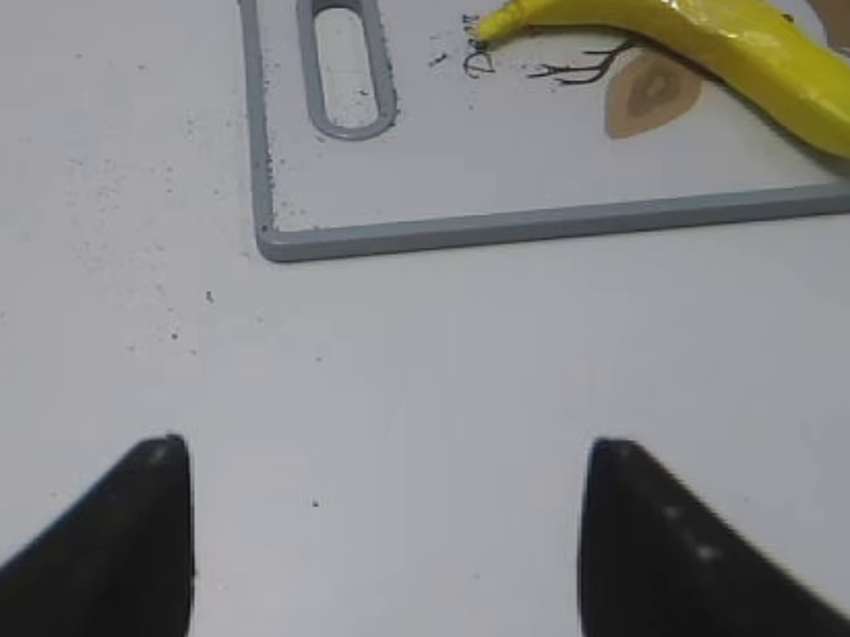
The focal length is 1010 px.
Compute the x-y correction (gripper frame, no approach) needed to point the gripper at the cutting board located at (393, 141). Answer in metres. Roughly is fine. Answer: Move 0.01 metres right and 0.04 metres down.
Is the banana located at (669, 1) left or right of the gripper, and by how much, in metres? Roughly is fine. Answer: Something like 0.13 metres right.
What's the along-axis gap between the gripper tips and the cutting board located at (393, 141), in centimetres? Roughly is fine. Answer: Roughly 34 centimetres ahead of the tips.
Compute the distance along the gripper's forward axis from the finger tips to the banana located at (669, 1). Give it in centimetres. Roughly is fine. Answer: About 37 centimetres.
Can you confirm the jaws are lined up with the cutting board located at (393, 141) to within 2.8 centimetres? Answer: no
